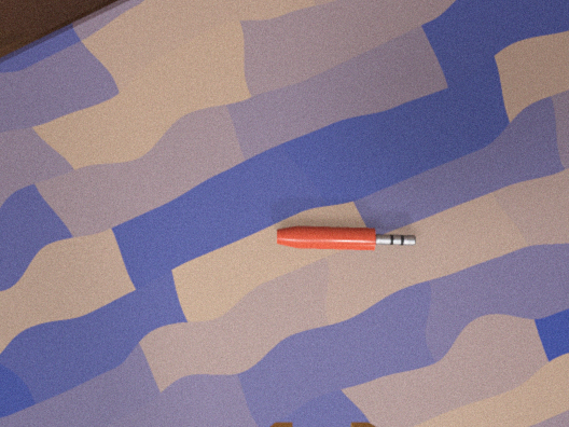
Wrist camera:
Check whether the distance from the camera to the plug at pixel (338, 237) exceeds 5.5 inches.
Yes
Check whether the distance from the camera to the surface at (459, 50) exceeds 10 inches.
No
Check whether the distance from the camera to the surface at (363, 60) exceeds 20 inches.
No
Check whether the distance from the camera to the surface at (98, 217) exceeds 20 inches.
No
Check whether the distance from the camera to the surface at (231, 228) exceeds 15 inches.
No
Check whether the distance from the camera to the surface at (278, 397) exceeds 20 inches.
No
